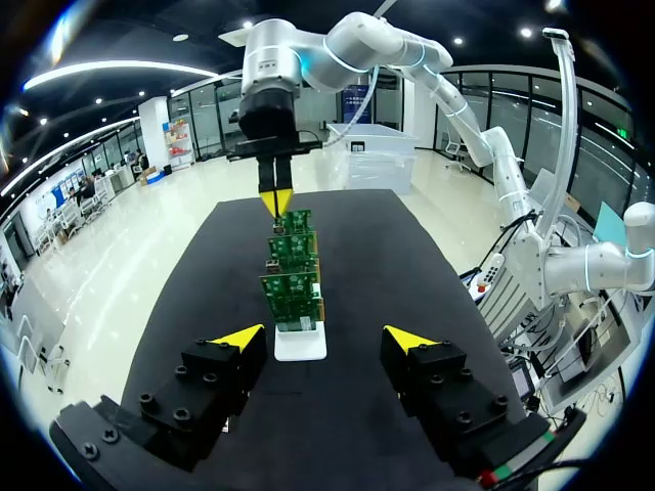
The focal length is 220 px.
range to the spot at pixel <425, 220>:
216.8 centimetres.
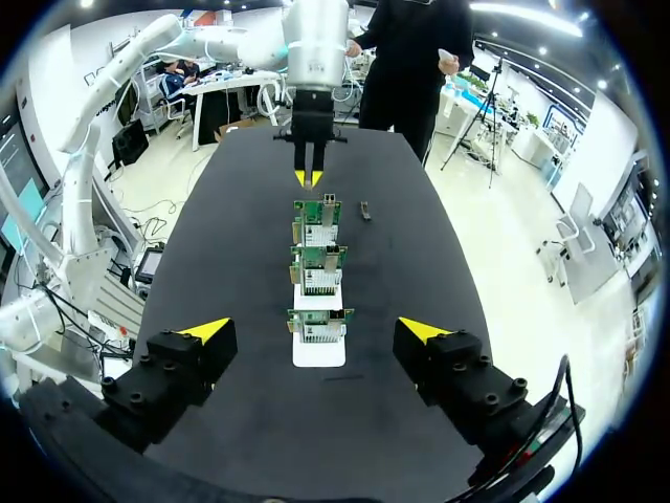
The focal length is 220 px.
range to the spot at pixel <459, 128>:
251.4 centimetres.
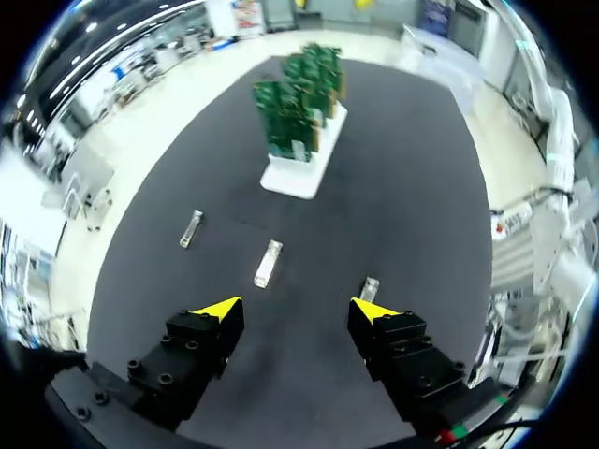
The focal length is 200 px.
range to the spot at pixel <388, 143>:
29.7 centimetres.
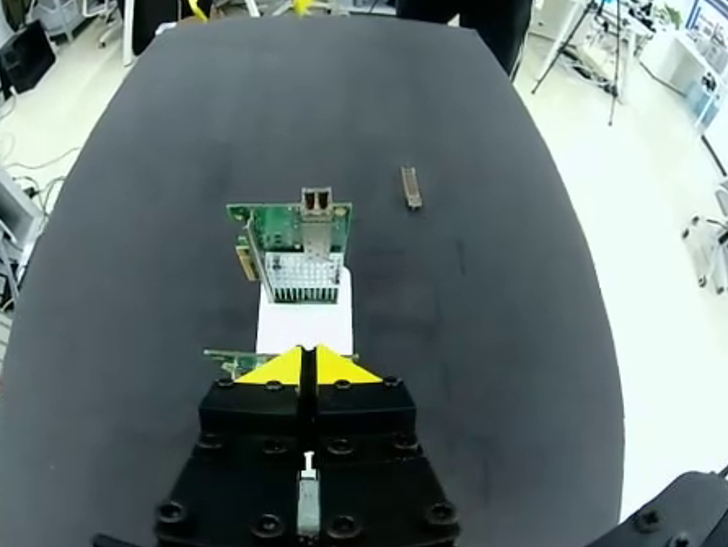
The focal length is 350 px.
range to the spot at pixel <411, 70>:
46.2 centimetres.
